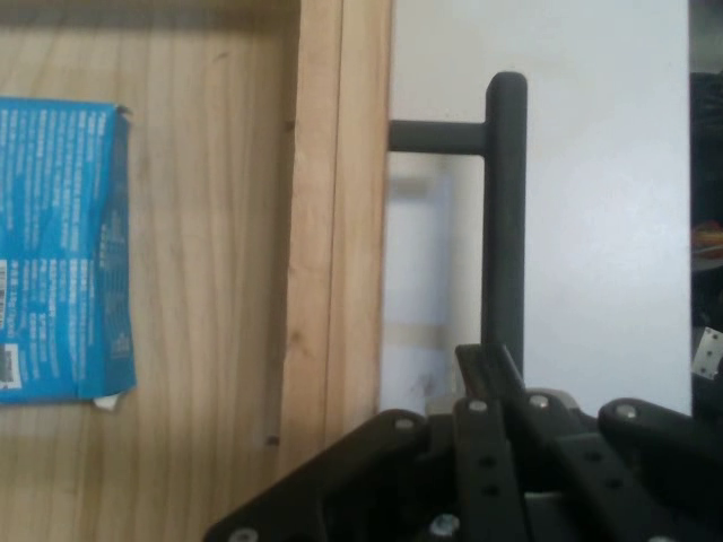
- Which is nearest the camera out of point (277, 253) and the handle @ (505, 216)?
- the handle @ (505, 216)
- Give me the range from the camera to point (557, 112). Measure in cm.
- about 34.4 centimetres
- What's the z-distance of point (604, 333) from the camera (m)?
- about 0.333 metres
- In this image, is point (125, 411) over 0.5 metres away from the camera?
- no
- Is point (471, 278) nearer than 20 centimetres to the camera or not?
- no
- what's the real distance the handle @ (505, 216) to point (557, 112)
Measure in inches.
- about 3.9 inches
